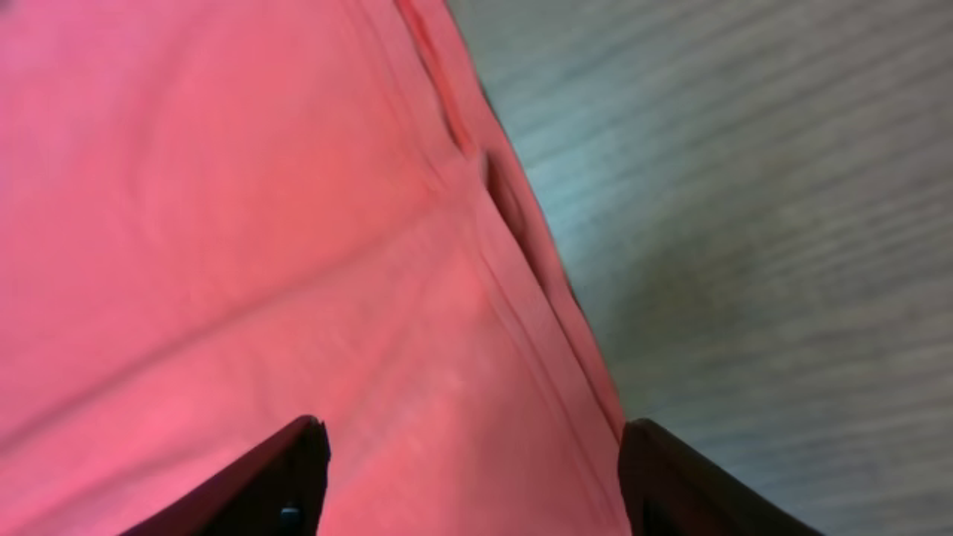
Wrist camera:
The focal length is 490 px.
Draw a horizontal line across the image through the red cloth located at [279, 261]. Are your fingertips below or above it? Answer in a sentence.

The fingertips appear below the red cloth located at [279, 261] in the image.

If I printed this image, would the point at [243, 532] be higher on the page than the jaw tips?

No.

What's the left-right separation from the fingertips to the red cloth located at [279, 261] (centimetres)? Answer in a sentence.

To be in line with the red cloth, the fingertips should slide 8.5 centimeters left.

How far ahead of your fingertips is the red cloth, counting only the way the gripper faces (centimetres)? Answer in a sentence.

In the gripper's forward direction, the gap from the tips to the red cloth measures 12.0 centimeters.

